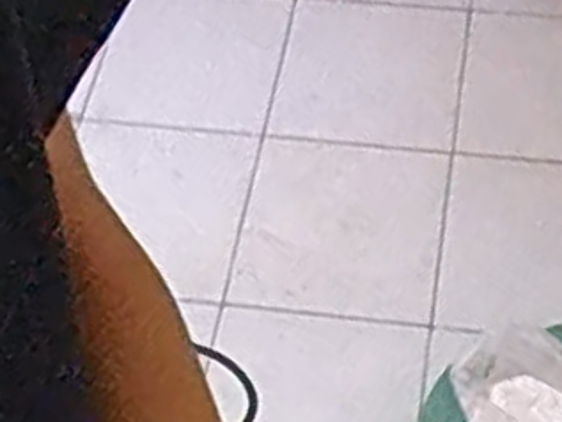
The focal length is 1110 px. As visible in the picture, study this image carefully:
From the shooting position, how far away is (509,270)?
5.209ft

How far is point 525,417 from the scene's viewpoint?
3.815 ft

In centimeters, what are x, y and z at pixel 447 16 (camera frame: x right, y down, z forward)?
(28.4, -33.2, 187.9)

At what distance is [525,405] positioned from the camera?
117.0 cm

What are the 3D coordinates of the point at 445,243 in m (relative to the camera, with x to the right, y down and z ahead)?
(0.243, 0.048, 1.628)

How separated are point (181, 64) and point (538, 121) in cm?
59.6

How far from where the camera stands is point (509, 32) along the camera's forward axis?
184.6cm

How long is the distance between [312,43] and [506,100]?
1.136 feet

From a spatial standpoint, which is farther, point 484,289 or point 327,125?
point 327,125

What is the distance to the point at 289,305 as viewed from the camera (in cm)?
159.5

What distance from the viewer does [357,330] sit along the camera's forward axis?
1.55 metres

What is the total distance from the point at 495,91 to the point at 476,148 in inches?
4.64

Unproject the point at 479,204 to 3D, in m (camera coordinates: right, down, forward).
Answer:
(0.301, -0.009, 1.671)

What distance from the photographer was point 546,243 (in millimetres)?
1605

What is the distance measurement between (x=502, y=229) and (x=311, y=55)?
469mm

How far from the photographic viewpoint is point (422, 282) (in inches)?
62.34

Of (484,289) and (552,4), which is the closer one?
(484,289)

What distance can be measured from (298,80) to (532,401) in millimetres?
841

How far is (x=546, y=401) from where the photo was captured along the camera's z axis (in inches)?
45.73

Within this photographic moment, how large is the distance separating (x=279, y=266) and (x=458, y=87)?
1.475 ft
